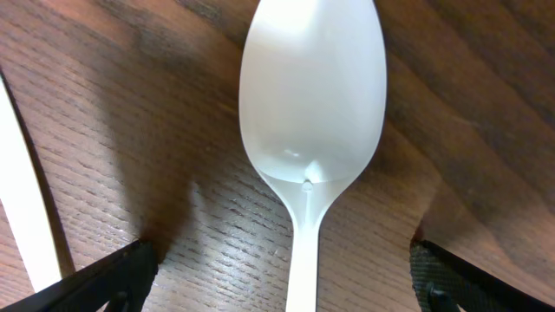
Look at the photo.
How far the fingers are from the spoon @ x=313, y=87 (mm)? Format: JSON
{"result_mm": 57}
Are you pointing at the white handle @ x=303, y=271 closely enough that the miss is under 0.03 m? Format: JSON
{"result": true}
